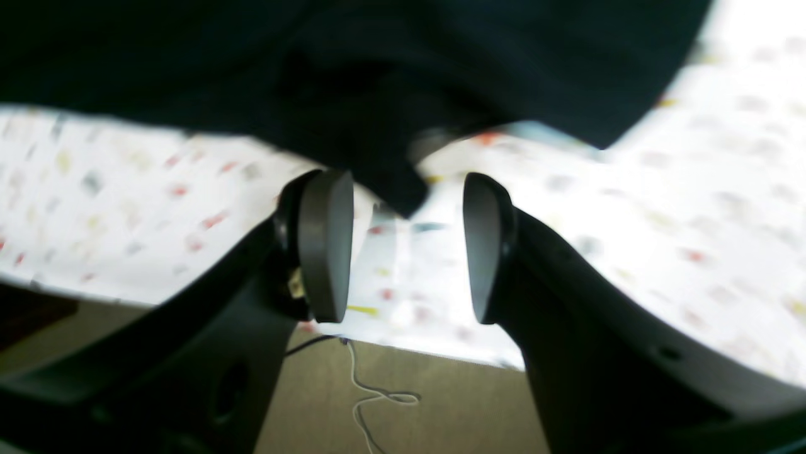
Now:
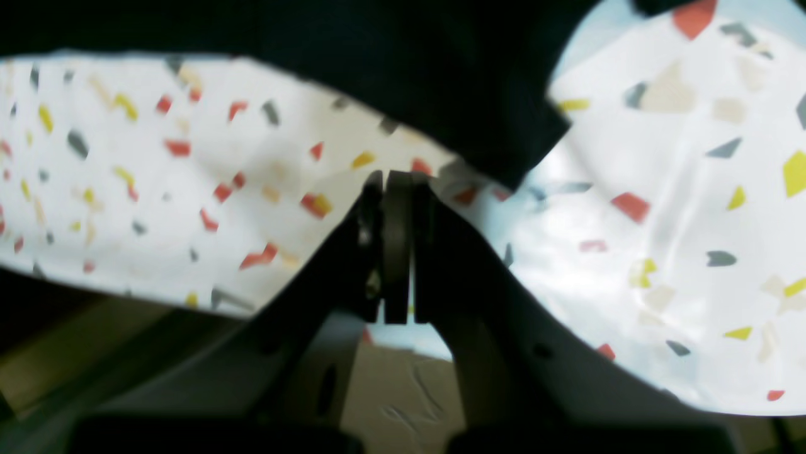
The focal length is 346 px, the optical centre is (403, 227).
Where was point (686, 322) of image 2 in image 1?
hidden
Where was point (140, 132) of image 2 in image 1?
[147, 179]
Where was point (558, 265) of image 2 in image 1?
[435, 273]
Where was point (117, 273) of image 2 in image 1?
[105, 286]
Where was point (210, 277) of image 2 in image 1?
hidden
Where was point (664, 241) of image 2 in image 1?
hidden
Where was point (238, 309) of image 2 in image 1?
hidden
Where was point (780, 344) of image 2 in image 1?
hidden
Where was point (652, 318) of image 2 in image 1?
hidden
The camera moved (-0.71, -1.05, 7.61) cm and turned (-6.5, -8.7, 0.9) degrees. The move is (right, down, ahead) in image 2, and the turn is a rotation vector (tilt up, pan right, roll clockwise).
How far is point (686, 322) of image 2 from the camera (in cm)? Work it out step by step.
Match in image 1: hidden, so can't triangulate
Depth: about 12.7 cm
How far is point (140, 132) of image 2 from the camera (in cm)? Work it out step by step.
Match in image 1: (147, 179)
Lens distortion: small
Corrected for the turn = (147, 179) rotated by (6.5, 8.7, -0.9) degrees = (216, 148)
Parallax in x = 216 - 140 = 76 px
Pixels from centre = 216 - 403 = -187 px
Depth = (focal length * move right - pixels from centre * move ahead) / parallax = (346 * (-0.71) - (-187) * 7.61) / 76 = (-245.66 - (-1423.07)) / 76 = 1177.41 / 76 = 15.5 cm
